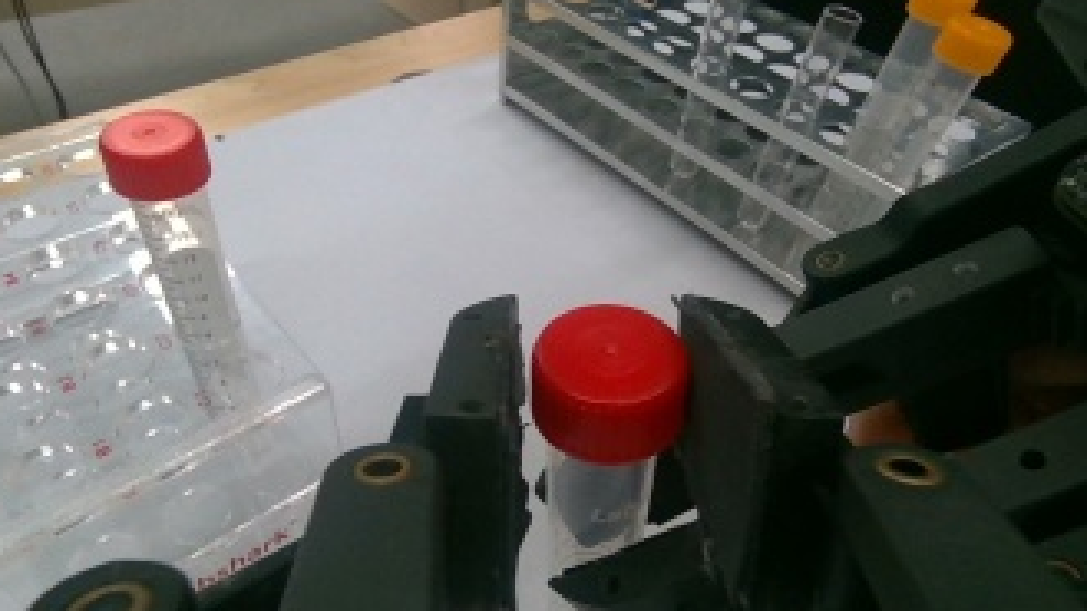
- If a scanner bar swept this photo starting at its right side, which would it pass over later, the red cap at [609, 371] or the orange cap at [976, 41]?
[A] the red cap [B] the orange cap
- A
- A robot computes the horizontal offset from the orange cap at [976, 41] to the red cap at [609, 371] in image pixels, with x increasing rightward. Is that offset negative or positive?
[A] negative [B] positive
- A
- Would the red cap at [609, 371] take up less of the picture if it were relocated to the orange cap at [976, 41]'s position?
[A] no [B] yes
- B
